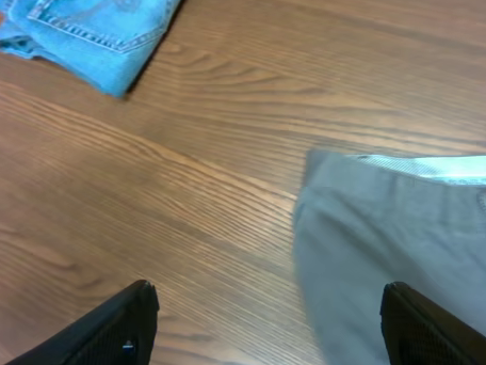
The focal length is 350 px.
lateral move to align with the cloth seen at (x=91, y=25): Left 0.208 m
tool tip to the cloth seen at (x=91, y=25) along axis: 0.358 m
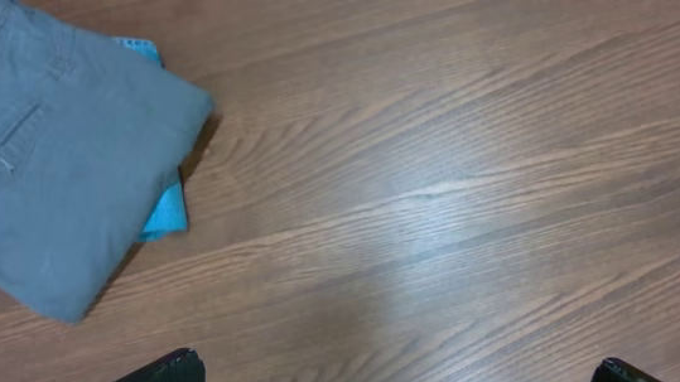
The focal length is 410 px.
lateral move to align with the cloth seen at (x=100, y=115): Left 0.296 m
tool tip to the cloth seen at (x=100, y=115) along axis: 0.336 m
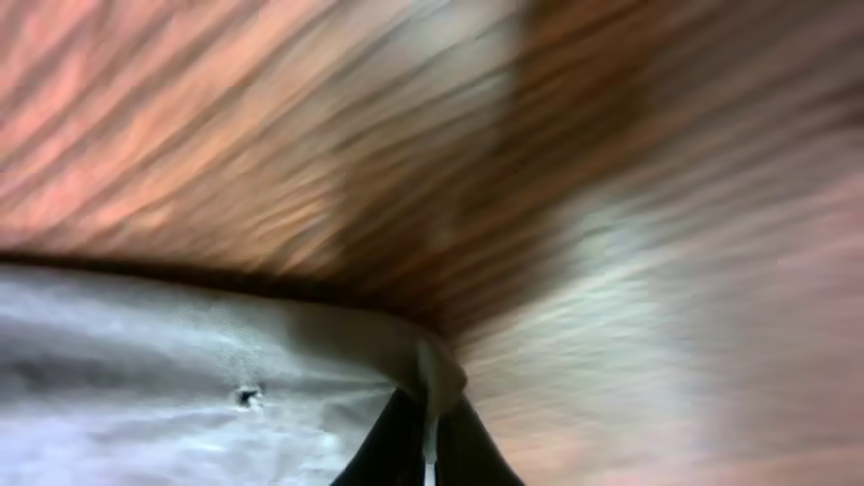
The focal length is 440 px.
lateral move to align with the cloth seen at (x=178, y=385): Left 0.062 m
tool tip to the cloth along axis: 0.011 m
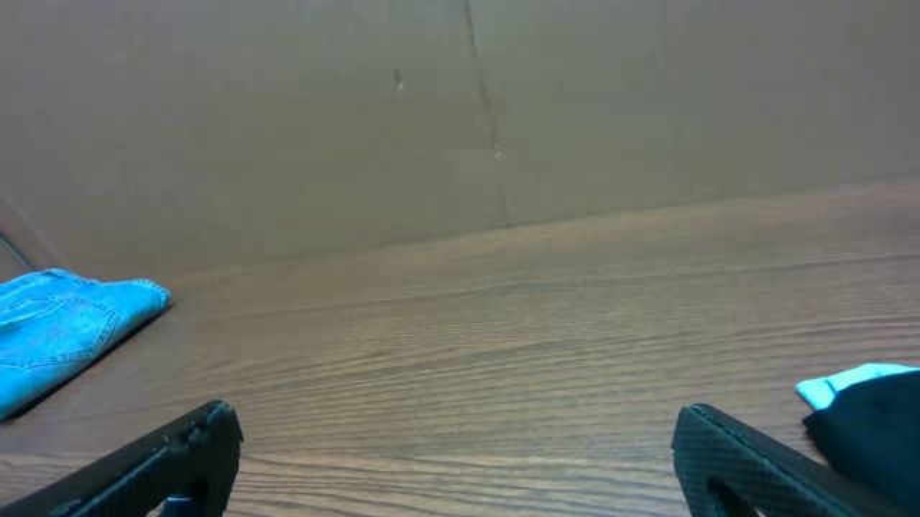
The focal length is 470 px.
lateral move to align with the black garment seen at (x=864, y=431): Right 0.216 m
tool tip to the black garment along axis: 0.115 m
